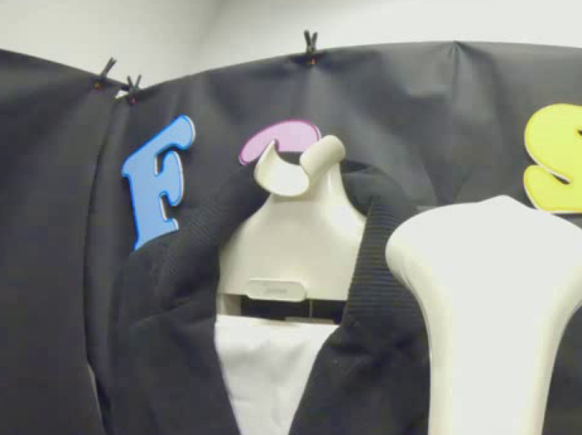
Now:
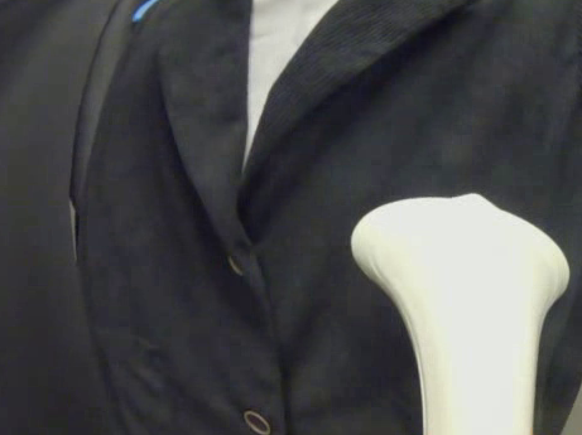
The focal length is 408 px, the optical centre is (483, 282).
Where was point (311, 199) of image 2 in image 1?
out of view
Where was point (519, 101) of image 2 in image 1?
out of view
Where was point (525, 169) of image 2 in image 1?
out of view
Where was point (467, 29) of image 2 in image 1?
hidden
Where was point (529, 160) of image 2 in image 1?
out of view
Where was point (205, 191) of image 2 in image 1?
out of view
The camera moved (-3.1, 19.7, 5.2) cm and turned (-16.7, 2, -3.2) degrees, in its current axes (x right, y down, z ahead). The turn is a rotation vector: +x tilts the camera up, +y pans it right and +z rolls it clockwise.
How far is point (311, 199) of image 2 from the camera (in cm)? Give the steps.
Match in image 1: out of view, so can't triangulate
Depth ~ 20.5 cm
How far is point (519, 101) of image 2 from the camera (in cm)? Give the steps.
Match in image 1: out of view, so can't triangulate
Depth ~ 20.8 cm
